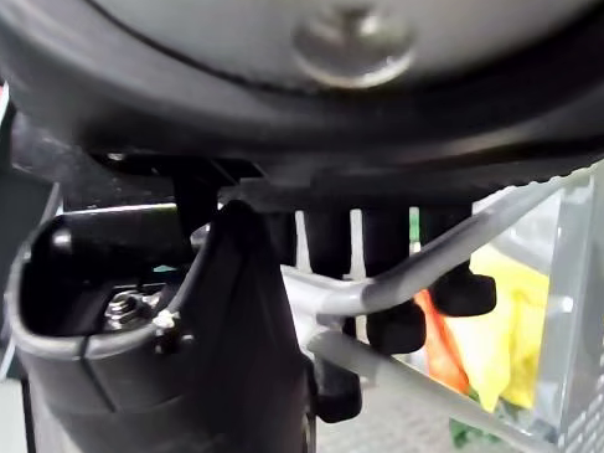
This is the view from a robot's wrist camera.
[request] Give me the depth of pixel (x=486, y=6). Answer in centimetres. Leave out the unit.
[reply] 4.3
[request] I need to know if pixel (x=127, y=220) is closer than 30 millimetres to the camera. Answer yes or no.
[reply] No
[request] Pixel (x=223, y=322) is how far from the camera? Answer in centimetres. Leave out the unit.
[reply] 5.8
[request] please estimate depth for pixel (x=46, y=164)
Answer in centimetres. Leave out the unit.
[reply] 6.3
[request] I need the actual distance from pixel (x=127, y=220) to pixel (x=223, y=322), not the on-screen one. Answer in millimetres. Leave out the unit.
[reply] 23
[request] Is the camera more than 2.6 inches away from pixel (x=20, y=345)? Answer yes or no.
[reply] No
